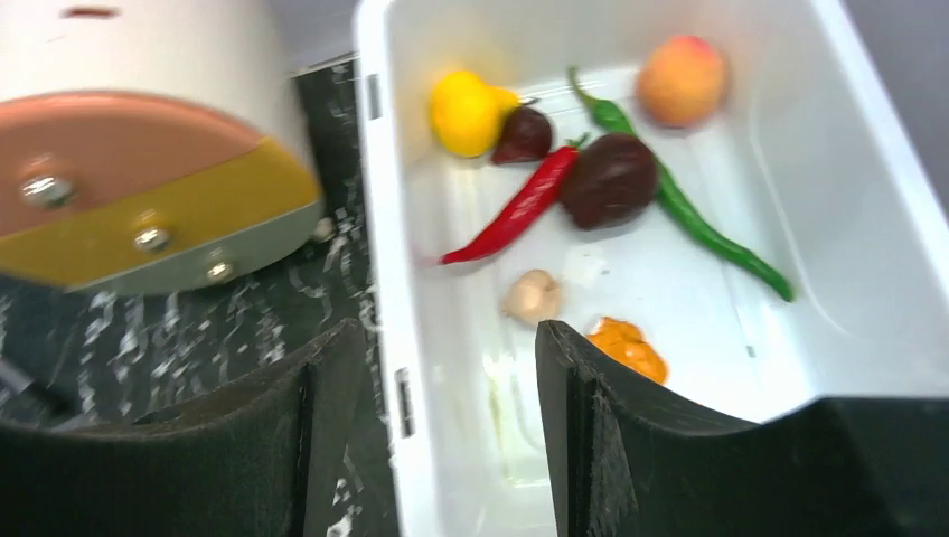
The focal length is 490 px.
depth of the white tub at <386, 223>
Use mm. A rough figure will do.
307
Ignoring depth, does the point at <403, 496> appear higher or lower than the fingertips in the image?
lower
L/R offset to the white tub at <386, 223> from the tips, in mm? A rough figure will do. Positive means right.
-45
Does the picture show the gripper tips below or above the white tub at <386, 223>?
below
